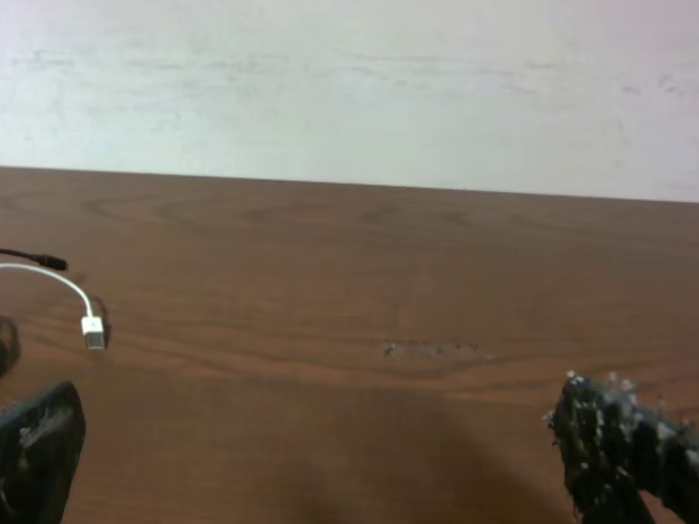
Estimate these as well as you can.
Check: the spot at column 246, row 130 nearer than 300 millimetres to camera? No
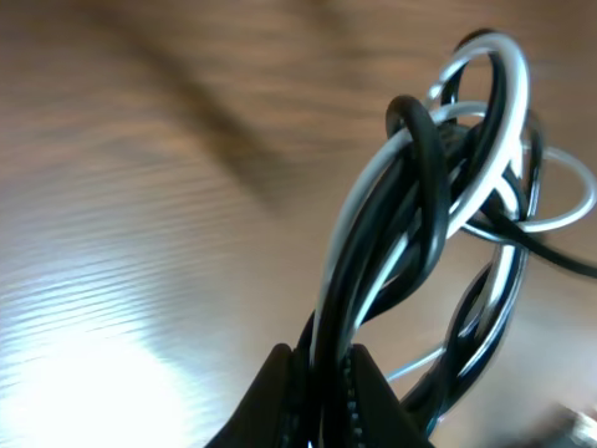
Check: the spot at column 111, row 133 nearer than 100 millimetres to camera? No
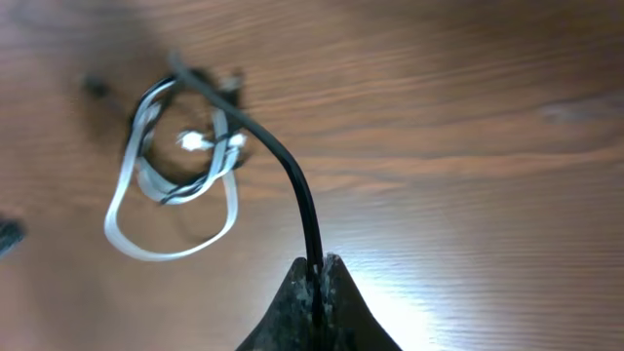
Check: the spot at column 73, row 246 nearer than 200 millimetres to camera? No
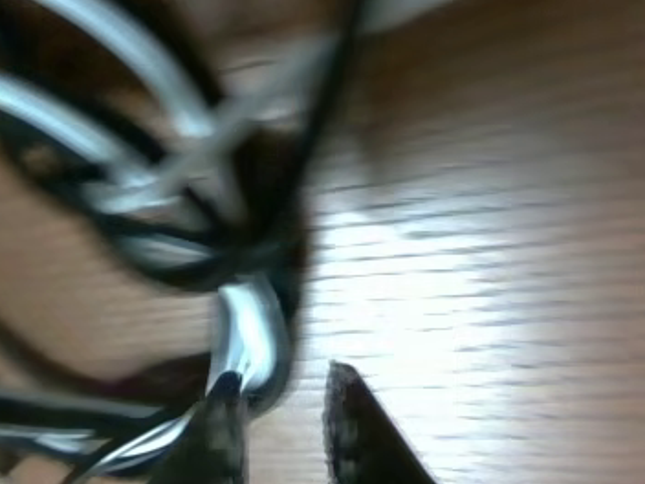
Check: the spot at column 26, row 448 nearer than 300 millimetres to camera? Yes
